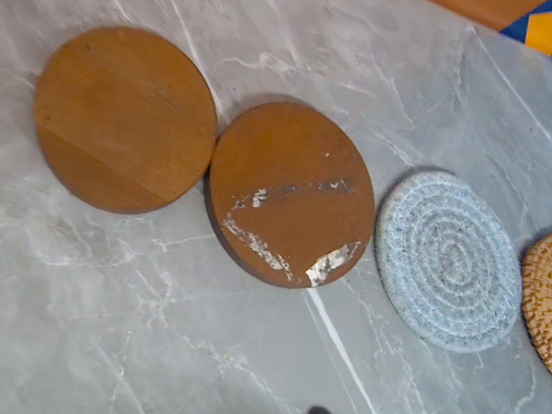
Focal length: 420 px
What's the depth to pixel (305, 207)? I need it in centimeters. Roughly is fine. The camera's distance to pixel (305, 207) comes out to 28 cm.
How far does pixel (305, 207) sit from pixel (514, 194)? I need it in centimeters. Roughly is fine. The distance separating pixel (514, 194) and pixel (305, 207) is roughly 18 cm.
When you look at this photo, can you tell me which of the two, pixel (300, 350) or pixel (151, 363), is positioned farther away from the camera that took it? Of pixel (300, 350) and pixel (151, 363), the one sitting further away is pixel (300, 350).
dist pixel (411, 322) to pixel (151, 363)? I need it in centimeters. Roughly is fine. In the real scene, pixel (411, 322) and pixel (151, 363) are separated by 16 cm, point to point.
Tell me the distance between the camera and pixel (353, 187). I need it in centimeters. Roughly is fine. From the viewpoint of this photo, pixel (353, 187) is 30 cm away.
distance pixel (353, 187) and pixel (300, 350)
I need it in centimeters. Roughly is fine. The distance separating pixel (353, 187) and pixel (300, 350) is roughly 10 cm.
From the camera's point of view, which is nearer: pixel (236, 207) or pixel (411, 322)? Of pixel (236, 207) and pixel (411, 322), the lower depth value goes to pixel (236, 207).
What's the distance to pixel (514, 194) from the camera position? I need it in centimeters. Roughly is fine. The camera depth at pixel (514, 194) is 38 cm.
